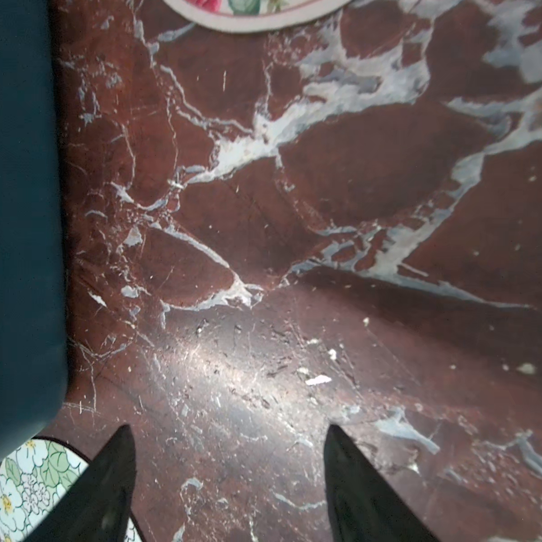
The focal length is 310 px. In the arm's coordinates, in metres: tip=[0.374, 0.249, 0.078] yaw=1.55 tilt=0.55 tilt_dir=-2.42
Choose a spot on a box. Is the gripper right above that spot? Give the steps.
Box: at (2, 188)
Where the gripper would land: (276, 365)
Offset right in the picture ≈ -0.127 m
Offset up in the picture ≈ 0.081 m
Picture right, in the arm's axes = (cos(yaw), sin(yaw)) = (cos(1.55), sin(1.55)) = (0.021, 1.000)
Picture up, in the arm's axes = (-sin(yaw), cos(yaw)) = (-1.000, 0.021)
Move = offset right × picture right + offset up × picture up = -0.127 × (0.021, 1.000) + 0.081 × (-1.000, 0.021) = (-0.084, -0.125) m
Goal = tip + move = (0.374, 0.249) + (-0.084, -0.125) = (0.290, 0.124) m
Distance to move = √((-0.084)² + (-0.125)²) = 0.151 m
Lined up (within 0.02 m)? 0.151 ≥ 0.02, so no
